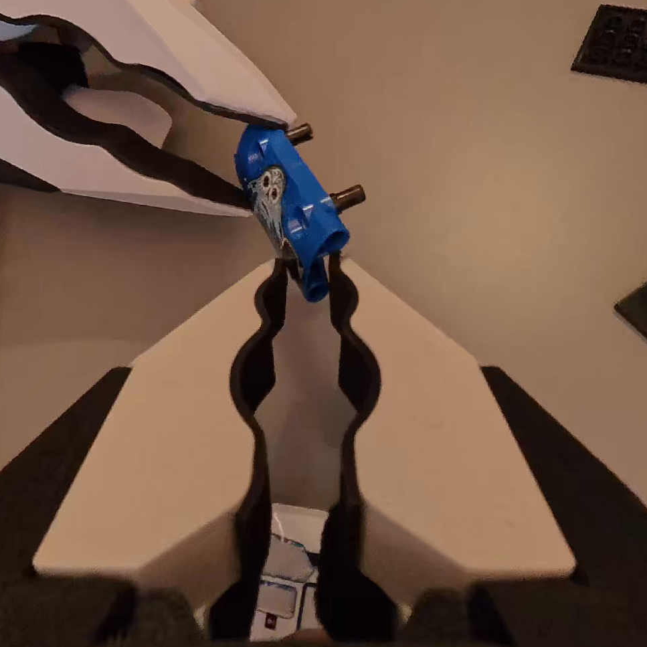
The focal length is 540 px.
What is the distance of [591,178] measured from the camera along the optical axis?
0.192 metres

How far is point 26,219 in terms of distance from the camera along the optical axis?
0.249 m

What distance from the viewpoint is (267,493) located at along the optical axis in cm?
7.5

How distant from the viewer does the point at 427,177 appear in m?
0.207

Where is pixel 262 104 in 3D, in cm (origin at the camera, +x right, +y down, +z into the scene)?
(-1.7, -6.2, 15.0)

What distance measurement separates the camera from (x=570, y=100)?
8.06 inches

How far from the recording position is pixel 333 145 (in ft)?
0.733

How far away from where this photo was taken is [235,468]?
0.075 metres

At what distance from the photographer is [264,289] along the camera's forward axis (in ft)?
0.381

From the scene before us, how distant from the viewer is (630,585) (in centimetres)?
6.4

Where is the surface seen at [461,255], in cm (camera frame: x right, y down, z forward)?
(4.9, -2.4, 19.3)

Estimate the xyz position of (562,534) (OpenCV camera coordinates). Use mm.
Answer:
(30, 26, 69)

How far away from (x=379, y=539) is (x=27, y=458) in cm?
5.0

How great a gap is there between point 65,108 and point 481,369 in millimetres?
156
